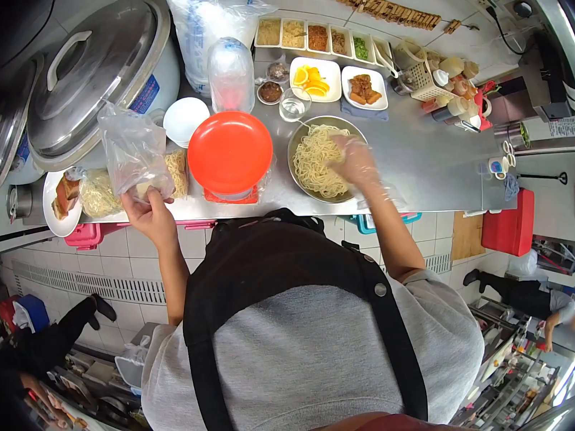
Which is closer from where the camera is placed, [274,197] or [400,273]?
[400,273]

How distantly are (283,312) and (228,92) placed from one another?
1.135 ft

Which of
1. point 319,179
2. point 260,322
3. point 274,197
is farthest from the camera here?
point 274,197

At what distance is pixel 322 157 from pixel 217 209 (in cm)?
30.4

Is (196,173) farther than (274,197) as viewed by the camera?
No

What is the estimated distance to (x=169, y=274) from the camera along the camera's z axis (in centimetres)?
31.8

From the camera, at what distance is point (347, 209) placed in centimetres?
71.1

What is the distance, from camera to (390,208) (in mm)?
379

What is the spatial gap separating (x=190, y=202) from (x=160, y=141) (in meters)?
0.35

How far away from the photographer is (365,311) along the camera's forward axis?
0.640ft

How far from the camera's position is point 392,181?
0.65m

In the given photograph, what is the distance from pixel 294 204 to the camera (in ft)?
1.98

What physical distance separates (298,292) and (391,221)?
243mm

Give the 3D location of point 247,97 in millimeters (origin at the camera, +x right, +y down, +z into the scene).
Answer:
(-82, -233, 389)

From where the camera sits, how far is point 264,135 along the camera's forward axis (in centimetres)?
40.9

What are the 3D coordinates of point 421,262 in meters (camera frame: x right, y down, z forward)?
(0.264, 0.093, 0.373)

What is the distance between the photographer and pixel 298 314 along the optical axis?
0.667 feet

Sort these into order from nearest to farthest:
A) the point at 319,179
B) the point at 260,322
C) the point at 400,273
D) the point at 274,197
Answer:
the point at 260,322 < the point at 400,273 < the point at 319,179 < the point at 274,197

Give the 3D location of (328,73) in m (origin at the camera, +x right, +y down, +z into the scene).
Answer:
(0.115, -0.421, 0.548)

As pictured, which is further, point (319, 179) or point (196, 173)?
point (319, 179)

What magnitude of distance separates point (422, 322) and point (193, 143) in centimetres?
45.5

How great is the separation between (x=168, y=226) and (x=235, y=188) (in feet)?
0.52

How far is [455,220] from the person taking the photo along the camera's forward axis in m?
1.62
